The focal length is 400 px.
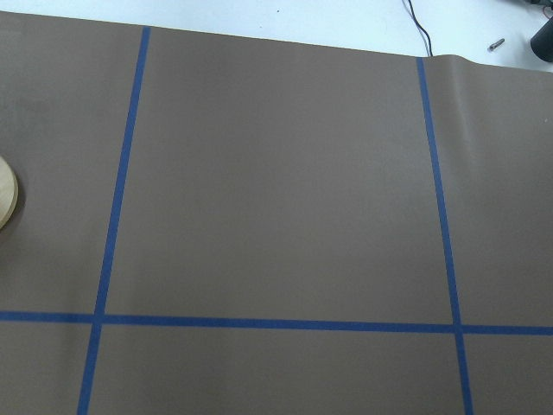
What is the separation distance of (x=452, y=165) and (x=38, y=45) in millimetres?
584

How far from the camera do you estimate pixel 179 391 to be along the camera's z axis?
410mm

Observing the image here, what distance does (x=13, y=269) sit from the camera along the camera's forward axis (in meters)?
0.43

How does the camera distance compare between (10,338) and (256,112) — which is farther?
(256,112)

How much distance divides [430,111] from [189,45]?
0.36m

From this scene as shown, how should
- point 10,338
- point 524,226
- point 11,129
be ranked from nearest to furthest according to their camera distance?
1. point 10,338
2. point 11,129
3. point 524,226

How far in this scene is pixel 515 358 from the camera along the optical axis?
0.47 metres

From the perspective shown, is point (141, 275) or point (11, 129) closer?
point (141, 275)

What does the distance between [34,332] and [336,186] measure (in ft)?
1.24

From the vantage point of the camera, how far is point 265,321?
0.45 meters

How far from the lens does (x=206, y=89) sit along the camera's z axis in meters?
0.55

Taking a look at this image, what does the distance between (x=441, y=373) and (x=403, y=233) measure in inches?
6.56

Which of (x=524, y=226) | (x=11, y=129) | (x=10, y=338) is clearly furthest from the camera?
(x=524, y=226)

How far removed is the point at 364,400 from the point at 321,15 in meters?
0.58

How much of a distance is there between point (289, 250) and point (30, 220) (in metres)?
0.30

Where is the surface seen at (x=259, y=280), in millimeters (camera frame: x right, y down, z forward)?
(-20, 81, 462)

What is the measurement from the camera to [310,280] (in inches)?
18.52

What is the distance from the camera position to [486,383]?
1.493ft

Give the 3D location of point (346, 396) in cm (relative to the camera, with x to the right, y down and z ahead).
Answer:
(7.5, 20.0, 43.0)

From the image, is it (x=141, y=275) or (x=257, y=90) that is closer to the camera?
(x=141, y=275)

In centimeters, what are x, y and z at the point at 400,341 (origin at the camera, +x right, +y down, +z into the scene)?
(14.1, 15.0, 45.9)

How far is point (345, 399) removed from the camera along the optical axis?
16.90 inches

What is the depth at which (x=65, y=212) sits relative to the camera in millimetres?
461
